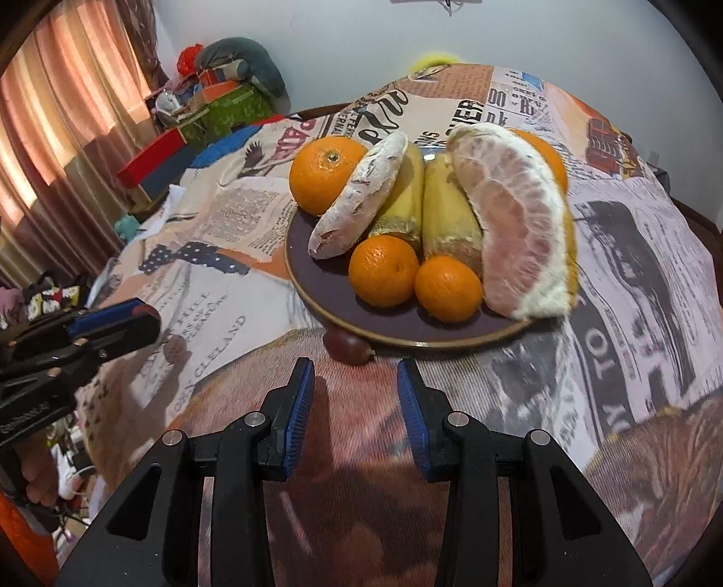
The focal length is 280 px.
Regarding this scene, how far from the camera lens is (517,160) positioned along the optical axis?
0.352 feet

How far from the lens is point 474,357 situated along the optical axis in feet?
0.400

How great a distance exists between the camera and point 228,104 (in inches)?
42.81

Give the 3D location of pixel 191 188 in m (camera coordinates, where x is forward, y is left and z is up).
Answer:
(0.345, 0.242, 0.166)

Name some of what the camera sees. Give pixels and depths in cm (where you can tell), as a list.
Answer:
- plate (316, 271): 17.0 cm
- tablecloth (633, 280)
- pomelo wedge (520, 226): 11.0 cm

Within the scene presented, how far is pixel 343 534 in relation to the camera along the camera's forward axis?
83 mm

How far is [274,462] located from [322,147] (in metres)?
0.183

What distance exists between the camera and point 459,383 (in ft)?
0.381

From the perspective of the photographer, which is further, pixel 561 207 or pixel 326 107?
pixel 326 107

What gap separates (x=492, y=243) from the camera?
0.123m

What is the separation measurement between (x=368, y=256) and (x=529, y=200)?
0.275 feet

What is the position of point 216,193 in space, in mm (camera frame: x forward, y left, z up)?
(315, 178, 138)

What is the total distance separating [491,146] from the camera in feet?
0.385

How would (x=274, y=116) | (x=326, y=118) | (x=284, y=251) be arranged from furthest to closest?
(x=274, y=116)
(x=326, y=118)
(x=284, y=251)

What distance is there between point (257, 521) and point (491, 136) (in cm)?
18.0

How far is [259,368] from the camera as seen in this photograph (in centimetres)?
14.3

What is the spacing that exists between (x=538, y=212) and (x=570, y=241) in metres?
0.020

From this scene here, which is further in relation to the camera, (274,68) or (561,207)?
(274,68)
